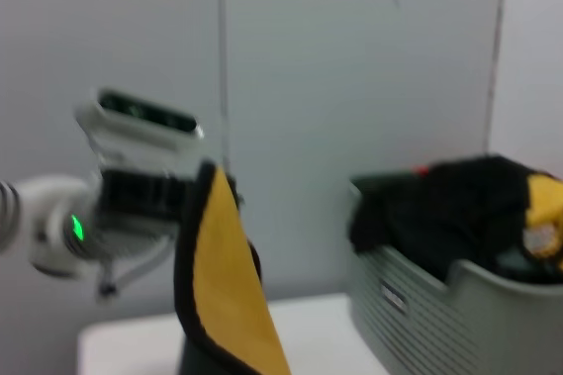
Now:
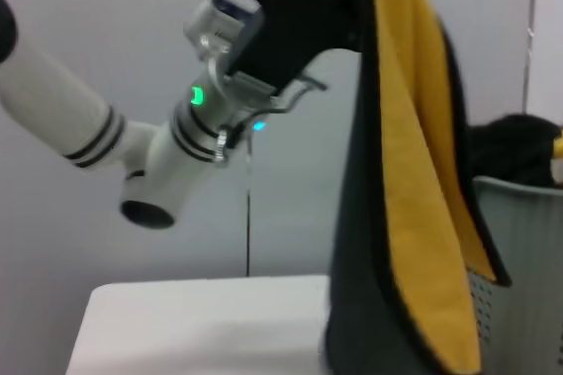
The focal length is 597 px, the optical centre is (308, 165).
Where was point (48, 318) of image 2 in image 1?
[35, 359]
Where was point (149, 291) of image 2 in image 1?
[136, 335]
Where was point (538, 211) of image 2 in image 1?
[518, 304]
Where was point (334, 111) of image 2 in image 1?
[310, 144]
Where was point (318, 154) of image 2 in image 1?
[294, 186]
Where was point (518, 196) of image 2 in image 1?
[500, 289]
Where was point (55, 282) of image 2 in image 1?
[39, 326]
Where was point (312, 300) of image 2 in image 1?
[294, 335]
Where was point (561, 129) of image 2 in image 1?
[527, 175]
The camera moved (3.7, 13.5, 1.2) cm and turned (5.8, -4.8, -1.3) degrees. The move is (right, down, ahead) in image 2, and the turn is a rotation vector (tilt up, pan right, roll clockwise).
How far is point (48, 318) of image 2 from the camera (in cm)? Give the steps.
Match in image 1: (35, 359)
Lens distortion: small
With the camera's turn undone = (35, 359) rotated by (-5.8, 4.8, 1.3) degrees = (79, 414)
Shift in y = 414 - 318 = 96 px
Pixels from centre = 414 - 165 = 249 px
Depth = (focal length · move down - pixels from centre · move ahead) / shift = (597 · 13.5 - 249 · 1.2) / 96 = (8059.5 - 298.8) / 96 = 7760.7 / 96 = 80.8 cm
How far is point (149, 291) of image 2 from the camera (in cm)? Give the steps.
Match in image 1: (136, 335)
Lens distortion: small
With the camera's turn undone = (136, 335) rotated by (-5.8, 4.8, 1.3) degrees = (180, 395)
Shift in y = 395 - 291 = 104 px
Pixels from centre = 395 - 165 = 230 px
Depth = (focal length · move down - pixels from centre · move ahead) / shift = (597 · 13.5 - 230 · 1.2) / 104 = (8059.5 - 276) / 104 = 7783.5 / 104 = 74.8 cm
